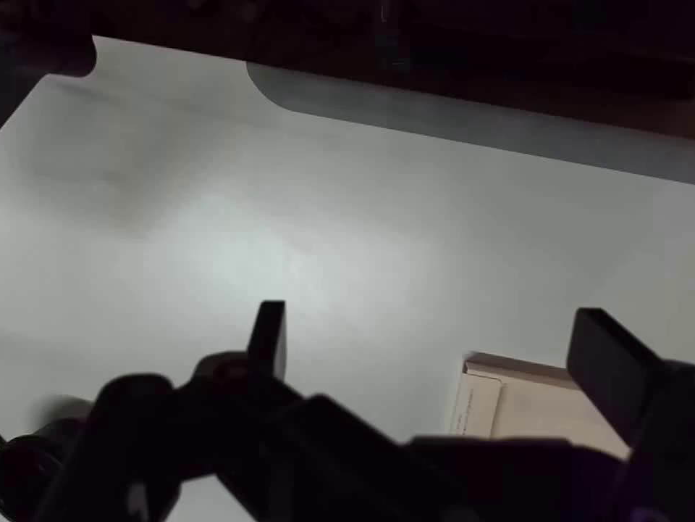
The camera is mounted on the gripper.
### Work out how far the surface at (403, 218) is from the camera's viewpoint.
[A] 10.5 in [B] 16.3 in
B

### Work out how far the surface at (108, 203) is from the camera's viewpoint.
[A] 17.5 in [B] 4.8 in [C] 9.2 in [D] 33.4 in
A

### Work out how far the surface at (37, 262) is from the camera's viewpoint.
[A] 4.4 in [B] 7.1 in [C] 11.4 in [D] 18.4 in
D

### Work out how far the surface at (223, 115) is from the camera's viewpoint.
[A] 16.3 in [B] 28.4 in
A

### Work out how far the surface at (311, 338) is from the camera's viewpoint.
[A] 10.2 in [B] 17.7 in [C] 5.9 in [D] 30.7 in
B

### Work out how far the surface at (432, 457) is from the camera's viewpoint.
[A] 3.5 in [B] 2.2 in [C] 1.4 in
A

